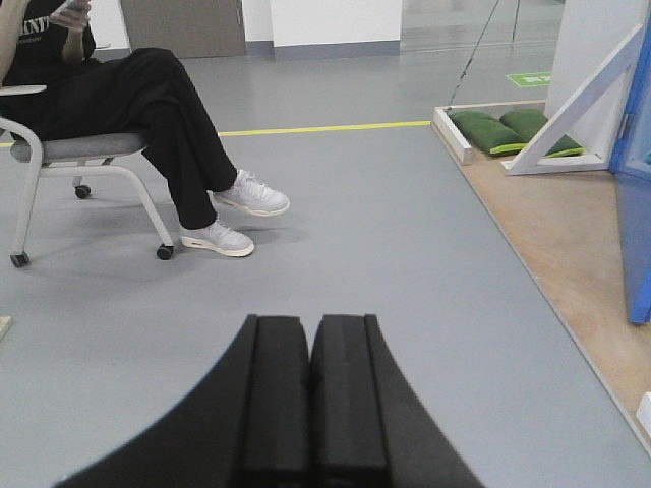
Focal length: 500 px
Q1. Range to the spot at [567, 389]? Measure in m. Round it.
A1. approximately 1.2 m

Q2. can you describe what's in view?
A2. a big grey floor fills most of the view, with a person in dark clothes sitting on a wheeled chair at the upper left. on the right there's a brown floor area with a white wooden frame, some green cushion-like bags and part of something blue. the dark gripper fingers stick up from the bottom in the middle.

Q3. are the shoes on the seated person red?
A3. no, the shoes are white.

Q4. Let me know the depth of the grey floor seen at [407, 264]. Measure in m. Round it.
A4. approximately 1.6 m

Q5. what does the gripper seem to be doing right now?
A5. nothing clear, it looks closed and idle

